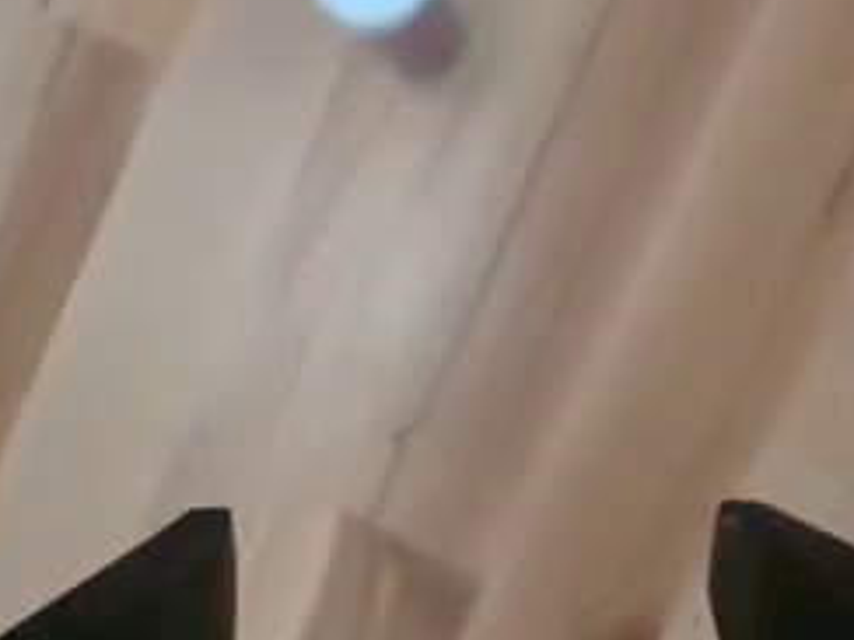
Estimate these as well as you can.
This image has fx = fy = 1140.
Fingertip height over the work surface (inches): 6.8
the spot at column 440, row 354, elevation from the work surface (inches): 0.0
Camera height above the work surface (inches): 11.0
